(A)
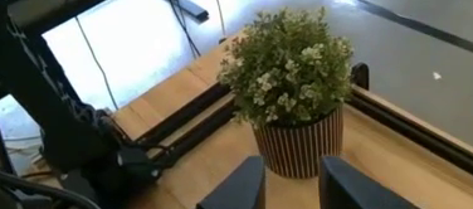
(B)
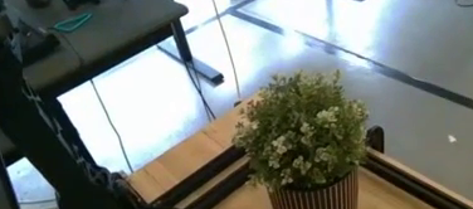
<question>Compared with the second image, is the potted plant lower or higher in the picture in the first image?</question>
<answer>higher</answer>
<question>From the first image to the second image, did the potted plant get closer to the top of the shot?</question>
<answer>no</answer>
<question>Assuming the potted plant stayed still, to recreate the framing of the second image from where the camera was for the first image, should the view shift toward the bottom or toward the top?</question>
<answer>toward the top</answer>
